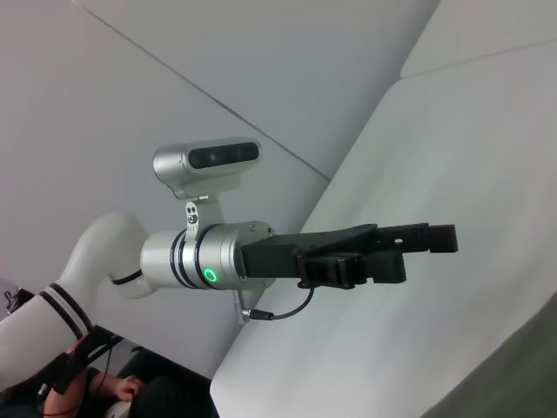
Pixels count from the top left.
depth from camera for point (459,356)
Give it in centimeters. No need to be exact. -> Somewhere near 45 centimeters.
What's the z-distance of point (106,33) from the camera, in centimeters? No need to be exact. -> Maybe 78 centimeters.
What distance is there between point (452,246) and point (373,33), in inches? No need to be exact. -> 26 inches or so.
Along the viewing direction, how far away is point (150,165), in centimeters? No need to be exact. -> 84 centimeters from the camera.
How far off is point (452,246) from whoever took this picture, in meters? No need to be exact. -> Looks like 0.36 meters.
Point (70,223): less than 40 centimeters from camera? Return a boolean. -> False
